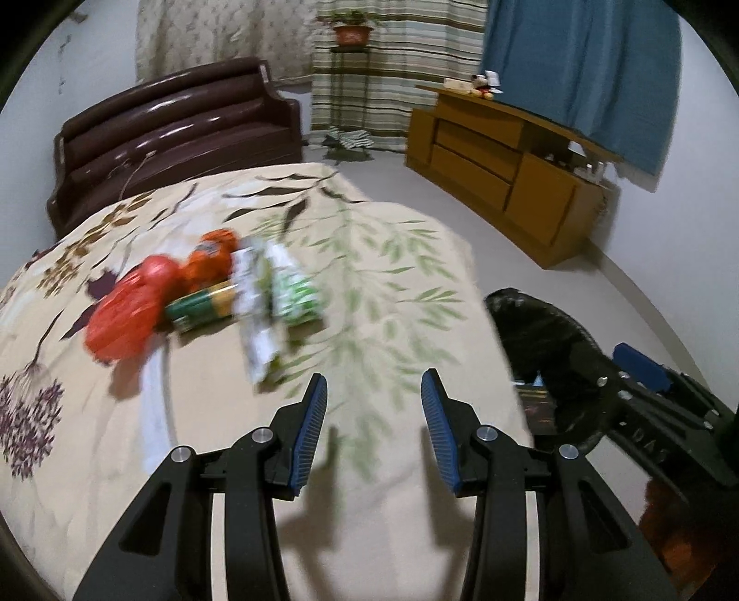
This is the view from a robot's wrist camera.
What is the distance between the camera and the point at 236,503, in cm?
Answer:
4.9 cm
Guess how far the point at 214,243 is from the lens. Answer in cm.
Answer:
17.8 cm
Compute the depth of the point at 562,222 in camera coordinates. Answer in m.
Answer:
1.048 m
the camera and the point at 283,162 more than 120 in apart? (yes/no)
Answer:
no
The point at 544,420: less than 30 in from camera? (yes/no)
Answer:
yes
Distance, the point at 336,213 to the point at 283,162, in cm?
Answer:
188.8 cm
